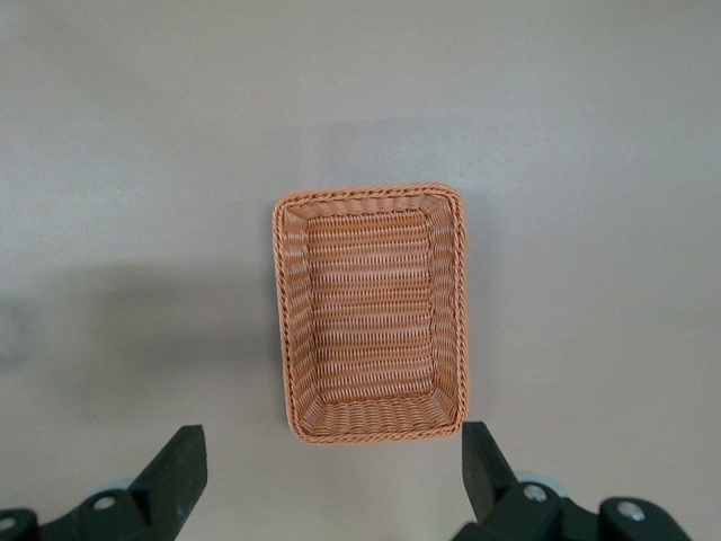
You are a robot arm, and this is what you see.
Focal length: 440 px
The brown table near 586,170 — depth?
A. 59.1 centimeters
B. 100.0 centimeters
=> A
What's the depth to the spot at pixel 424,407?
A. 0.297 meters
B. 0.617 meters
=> B
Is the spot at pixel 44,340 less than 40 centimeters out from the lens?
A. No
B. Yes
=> A
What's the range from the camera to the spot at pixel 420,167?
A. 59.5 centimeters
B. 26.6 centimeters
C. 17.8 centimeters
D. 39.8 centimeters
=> A
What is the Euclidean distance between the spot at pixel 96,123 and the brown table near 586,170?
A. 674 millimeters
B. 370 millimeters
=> A
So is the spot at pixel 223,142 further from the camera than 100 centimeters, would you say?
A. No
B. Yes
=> A
